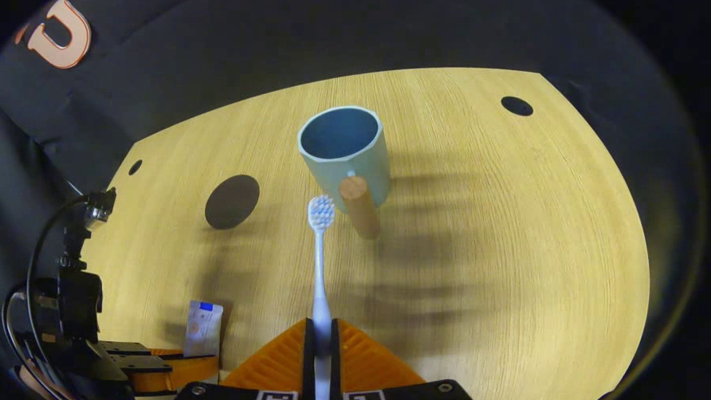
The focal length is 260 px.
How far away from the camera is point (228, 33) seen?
0.330 metres

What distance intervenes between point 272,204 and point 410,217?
20.2 centimetres

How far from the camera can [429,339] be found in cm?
23.8

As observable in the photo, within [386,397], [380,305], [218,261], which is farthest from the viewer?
[218,261]

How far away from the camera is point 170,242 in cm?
37.5

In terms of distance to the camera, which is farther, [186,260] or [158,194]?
[158,194]

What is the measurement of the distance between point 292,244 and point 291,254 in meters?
0.017

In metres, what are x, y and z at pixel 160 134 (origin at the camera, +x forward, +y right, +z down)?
(0.577, -0.569, -0.239)

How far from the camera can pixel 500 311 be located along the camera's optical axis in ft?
0.767

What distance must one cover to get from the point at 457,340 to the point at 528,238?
0.548 ft

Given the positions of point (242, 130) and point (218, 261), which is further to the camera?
point (242, 130)

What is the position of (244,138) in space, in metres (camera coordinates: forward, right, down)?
(0.462, -0.217, -0.144)

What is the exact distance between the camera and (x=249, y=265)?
0.326m

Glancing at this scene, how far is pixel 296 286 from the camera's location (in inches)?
11.77

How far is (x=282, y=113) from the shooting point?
0.474 m

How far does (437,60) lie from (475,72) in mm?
91

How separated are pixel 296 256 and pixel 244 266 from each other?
0.084 m

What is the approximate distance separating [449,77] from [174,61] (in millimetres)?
566

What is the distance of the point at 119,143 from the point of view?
20.74 inches

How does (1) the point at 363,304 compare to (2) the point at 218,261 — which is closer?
(1) the point at 363,304

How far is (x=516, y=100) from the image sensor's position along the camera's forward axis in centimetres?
38.8

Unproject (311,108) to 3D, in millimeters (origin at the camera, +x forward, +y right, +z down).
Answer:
(463, -80, -202)

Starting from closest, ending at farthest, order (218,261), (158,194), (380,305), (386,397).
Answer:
(386,397) → (380,305) → (218,261) → (158,194)
